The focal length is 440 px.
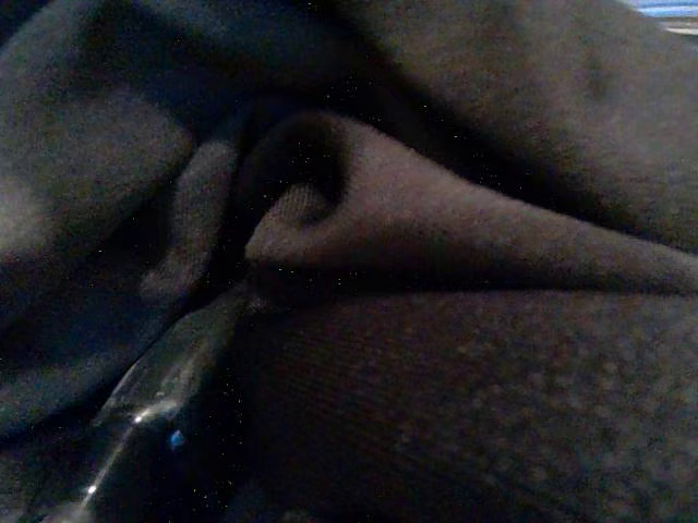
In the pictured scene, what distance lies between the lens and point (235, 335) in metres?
0.068

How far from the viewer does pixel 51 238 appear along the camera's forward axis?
0.061 metres

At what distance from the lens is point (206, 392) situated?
0.062m

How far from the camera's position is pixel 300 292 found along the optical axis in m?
0.067

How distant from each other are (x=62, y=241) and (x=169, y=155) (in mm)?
20

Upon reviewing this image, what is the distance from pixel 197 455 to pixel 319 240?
3.4 centimetres

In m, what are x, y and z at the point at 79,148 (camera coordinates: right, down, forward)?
(-0.039, -0.015, 0.063)

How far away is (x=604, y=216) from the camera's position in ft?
0.197

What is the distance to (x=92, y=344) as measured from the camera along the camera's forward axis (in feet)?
0.234

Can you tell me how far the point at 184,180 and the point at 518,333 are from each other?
5.7cm

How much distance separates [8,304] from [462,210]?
0.065m

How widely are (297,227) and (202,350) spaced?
0.90 inches

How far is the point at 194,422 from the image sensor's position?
6.0cm

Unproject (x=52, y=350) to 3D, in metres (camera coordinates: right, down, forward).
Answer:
(-0.047, 0.015, 0.069)

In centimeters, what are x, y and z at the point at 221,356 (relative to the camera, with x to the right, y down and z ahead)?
(-1.9, 1.5, 6.6)

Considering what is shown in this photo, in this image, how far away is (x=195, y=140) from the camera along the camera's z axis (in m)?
0.072

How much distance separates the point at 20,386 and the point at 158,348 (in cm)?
2.3

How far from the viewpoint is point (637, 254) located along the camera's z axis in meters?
0.056
